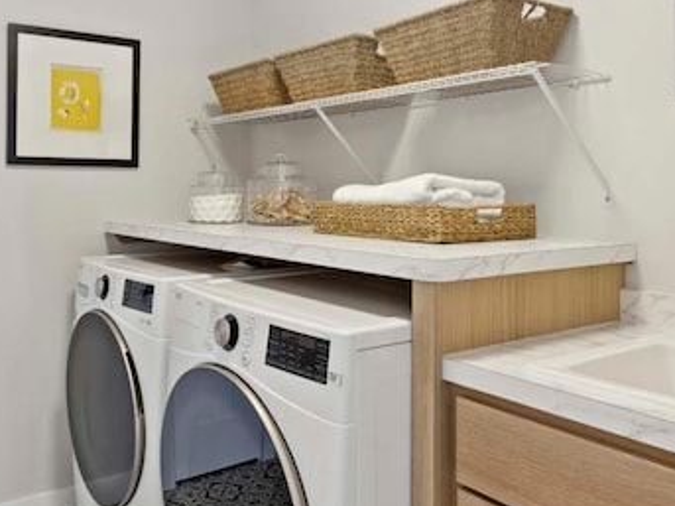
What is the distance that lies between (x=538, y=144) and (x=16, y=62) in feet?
5.70

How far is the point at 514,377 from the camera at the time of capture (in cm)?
123

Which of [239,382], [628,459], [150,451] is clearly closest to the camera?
[628,459]

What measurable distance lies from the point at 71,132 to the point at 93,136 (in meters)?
0.09

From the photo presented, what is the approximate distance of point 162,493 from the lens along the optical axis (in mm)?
1696

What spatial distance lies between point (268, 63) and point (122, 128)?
2.12 feet

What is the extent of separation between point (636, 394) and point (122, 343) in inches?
49.6

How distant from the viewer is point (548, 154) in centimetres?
186

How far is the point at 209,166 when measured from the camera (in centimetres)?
274

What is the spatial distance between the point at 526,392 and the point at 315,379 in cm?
36

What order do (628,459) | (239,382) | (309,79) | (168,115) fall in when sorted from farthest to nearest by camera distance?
(168,115) > (309,79) > (239,382) > (628,459)

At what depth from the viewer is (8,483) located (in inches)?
90.1

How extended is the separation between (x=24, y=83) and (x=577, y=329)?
1908 mm

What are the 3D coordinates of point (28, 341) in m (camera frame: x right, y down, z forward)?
(-1.13, 0.33, 2.29)

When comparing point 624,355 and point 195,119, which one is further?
point 195,119

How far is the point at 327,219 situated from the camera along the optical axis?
5.92ft

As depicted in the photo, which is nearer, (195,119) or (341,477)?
(341,477)

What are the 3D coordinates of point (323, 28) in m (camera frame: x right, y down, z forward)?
(-0.06, -0.85, 2.47)

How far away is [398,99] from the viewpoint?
6.72 ft

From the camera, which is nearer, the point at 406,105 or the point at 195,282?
the point at 195,282

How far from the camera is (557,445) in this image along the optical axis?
1.19m

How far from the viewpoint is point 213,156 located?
2.75 metres

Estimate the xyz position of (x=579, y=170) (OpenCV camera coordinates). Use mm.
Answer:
(599, -216, 1794)
